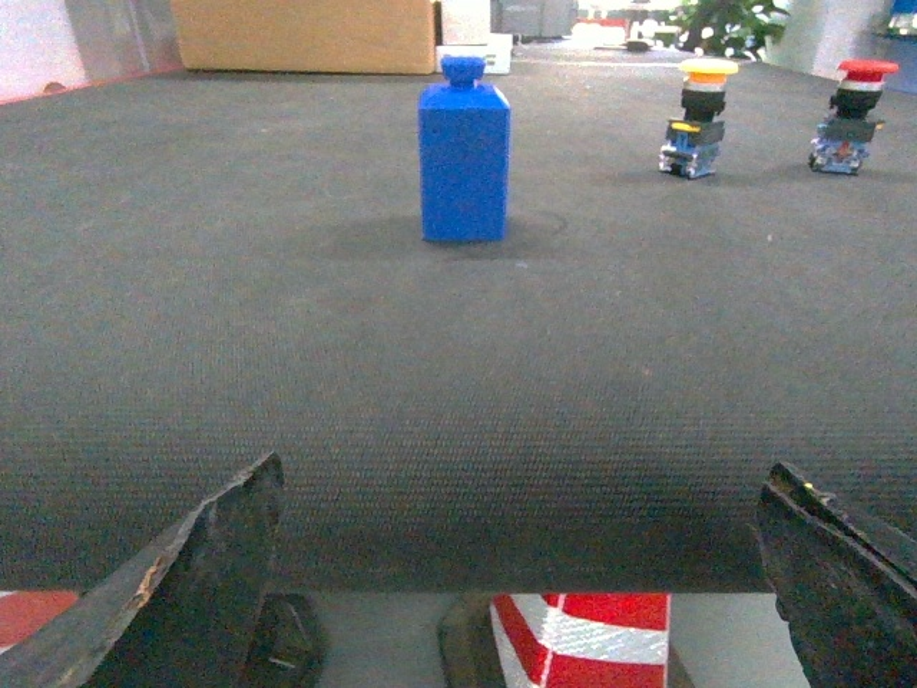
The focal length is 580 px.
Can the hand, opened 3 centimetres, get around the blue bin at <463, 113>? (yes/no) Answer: no
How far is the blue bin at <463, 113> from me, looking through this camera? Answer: 11.1 inches
